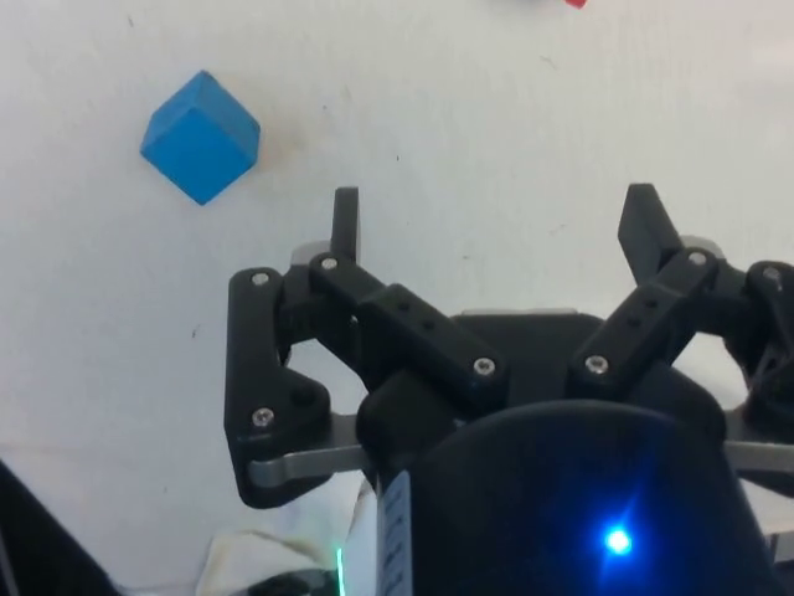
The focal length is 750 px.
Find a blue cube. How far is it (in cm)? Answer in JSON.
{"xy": [200, 138], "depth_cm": 45.0}
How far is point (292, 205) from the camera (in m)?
0.544
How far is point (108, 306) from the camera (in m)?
0.590
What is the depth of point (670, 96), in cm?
51.3
